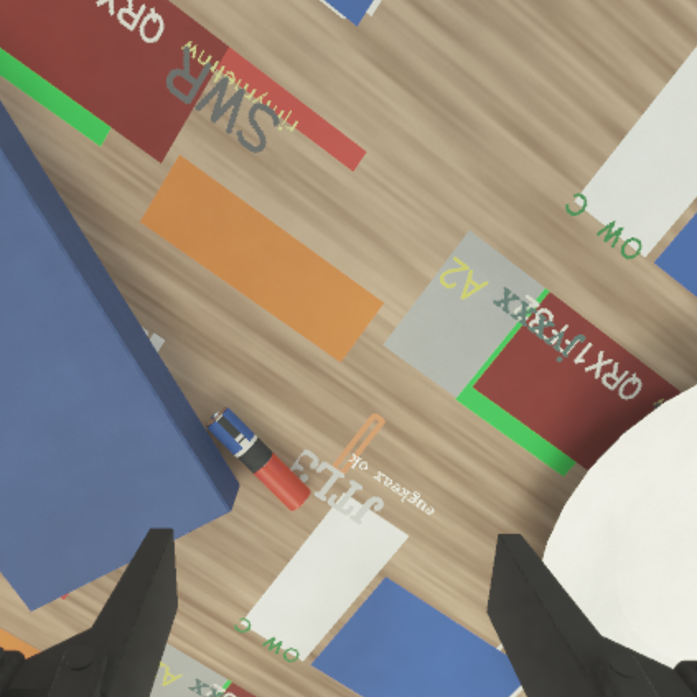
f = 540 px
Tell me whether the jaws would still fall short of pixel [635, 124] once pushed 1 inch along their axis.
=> Yes
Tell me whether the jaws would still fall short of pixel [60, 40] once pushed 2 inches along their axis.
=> Yes
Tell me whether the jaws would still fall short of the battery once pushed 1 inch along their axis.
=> Yes
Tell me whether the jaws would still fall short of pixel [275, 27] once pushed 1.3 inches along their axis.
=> Yes
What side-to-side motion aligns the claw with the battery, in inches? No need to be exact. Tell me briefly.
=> It's 1 inch left.
